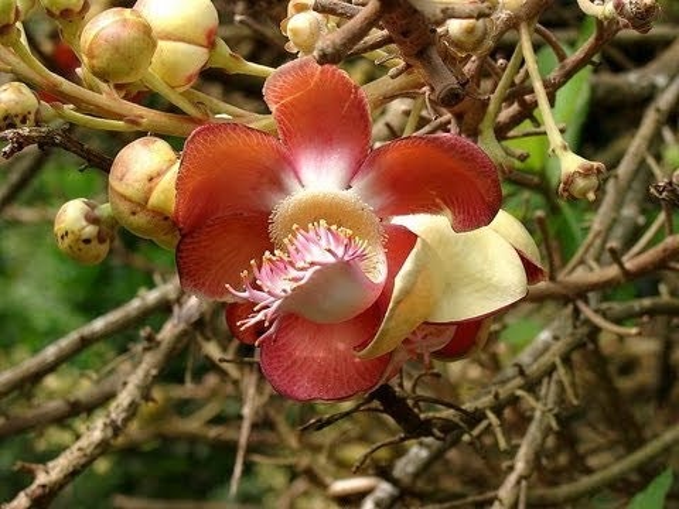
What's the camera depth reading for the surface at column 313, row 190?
422 millimeters

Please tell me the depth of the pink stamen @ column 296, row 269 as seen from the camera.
406 millimeters

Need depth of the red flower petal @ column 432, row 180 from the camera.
416 millimeters

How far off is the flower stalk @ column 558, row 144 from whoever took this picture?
390 millimeters

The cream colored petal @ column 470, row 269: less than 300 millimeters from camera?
No

